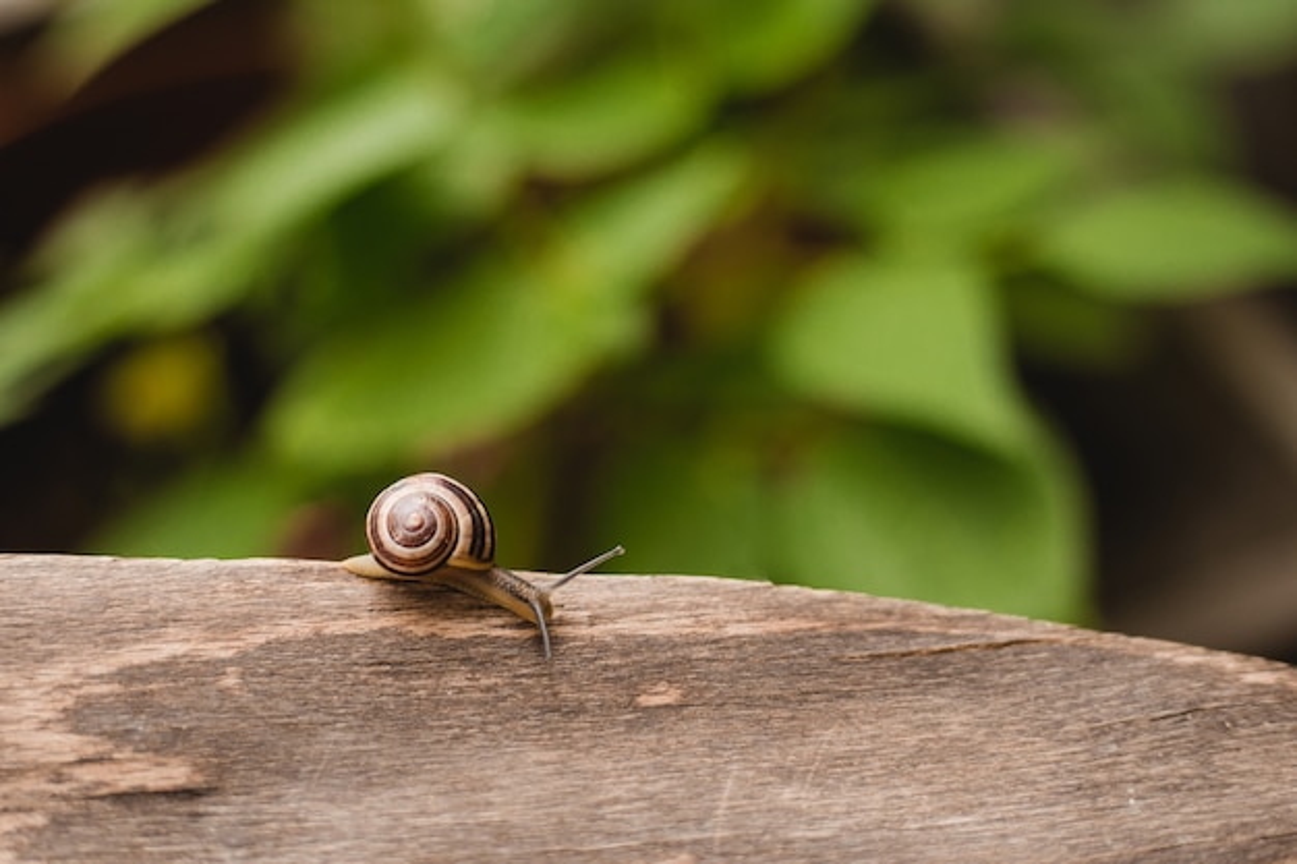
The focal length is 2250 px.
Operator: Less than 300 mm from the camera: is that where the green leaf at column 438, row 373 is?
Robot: No.
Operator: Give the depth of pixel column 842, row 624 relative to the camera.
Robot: 354 mm.
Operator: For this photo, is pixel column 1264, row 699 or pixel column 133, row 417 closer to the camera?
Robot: Pixel column 1264, row 699.
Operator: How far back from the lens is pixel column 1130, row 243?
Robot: 525 mm.
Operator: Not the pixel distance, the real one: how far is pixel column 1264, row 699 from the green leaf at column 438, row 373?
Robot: 194 mm.
